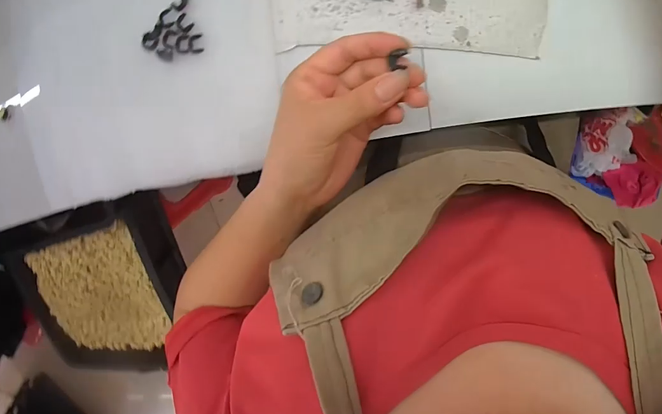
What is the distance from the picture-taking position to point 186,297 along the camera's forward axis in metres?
0.340

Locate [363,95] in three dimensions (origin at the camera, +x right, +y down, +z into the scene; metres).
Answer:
(0.017, -0.063, 0.217)

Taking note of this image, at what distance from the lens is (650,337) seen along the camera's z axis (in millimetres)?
133

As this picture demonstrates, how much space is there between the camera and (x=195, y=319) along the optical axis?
304 mm

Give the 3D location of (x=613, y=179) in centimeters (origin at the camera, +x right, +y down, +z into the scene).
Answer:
(48.5, -4.8, 55.0)

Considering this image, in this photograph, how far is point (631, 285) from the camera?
0.154m

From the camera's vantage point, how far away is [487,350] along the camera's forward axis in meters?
0.182

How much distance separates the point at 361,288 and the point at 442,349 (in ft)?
0.169

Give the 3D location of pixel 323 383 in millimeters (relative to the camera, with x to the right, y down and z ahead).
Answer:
(-7, 81, 170)

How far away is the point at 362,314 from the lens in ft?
0.630

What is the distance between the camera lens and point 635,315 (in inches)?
5.69

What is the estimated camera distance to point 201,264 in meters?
0.328

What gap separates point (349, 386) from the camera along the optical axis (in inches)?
6.78
